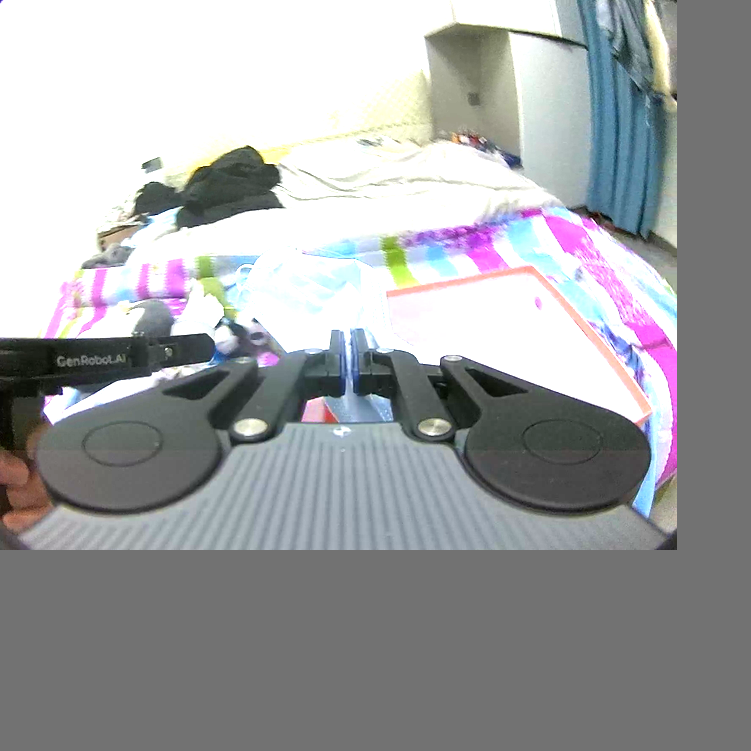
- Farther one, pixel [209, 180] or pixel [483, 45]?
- pixel [483, 45]
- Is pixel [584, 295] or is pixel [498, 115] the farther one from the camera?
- pixel [498, 115]
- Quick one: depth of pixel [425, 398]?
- 0.074 m
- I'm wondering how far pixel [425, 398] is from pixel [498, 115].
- 2.138 m
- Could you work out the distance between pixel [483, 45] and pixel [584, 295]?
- 1.848 m
